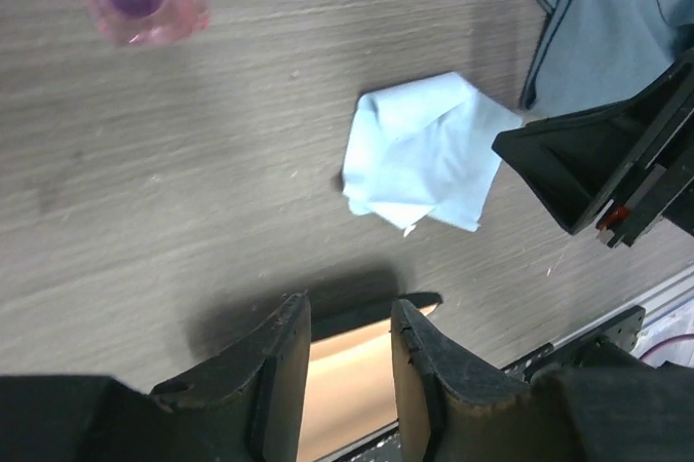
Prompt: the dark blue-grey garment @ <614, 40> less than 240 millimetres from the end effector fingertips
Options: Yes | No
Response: No

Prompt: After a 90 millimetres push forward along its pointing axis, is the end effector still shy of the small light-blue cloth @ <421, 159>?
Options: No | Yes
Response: Yes

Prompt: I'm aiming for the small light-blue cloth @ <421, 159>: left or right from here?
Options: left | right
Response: right

